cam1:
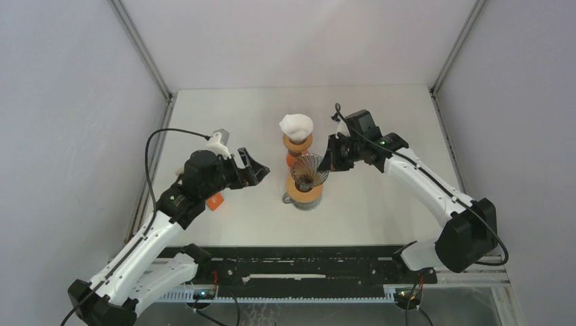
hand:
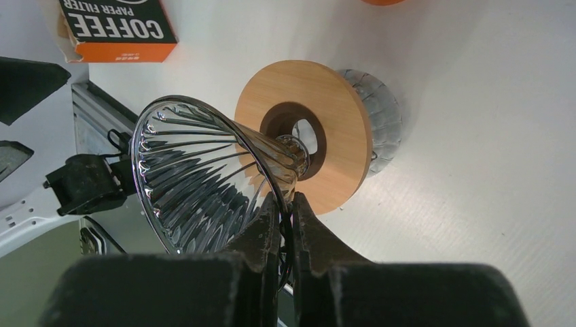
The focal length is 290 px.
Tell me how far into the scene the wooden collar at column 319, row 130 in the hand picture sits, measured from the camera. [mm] 206
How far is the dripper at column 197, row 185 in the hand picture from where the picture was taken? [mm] 182
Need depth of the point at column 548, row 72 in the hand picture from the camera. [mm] 210
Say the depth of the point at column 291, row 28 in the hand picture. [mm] 316
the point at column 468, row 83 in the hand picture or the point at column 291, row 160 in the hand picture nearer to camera point at column 291, row 160 in the hand picture
